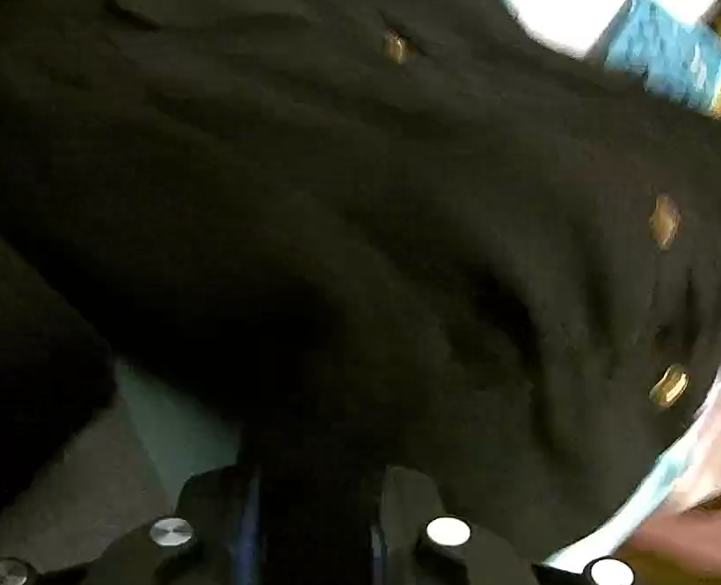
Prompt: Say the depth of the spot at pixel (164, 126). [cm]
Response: 15.0 cm

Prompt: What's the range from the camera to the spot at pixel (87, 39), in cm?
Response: 16.2 cm

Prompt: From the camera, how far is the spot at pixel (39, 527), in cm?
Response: 10.6 cm

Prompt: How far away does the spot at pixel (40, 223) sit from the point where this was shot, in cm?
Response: 13.2 cm

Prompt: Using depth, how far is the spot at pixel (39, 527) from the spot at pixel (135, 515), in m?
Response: 0.026 m

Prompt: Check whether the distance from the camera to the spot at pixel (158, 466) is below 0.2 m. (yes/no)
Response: yes

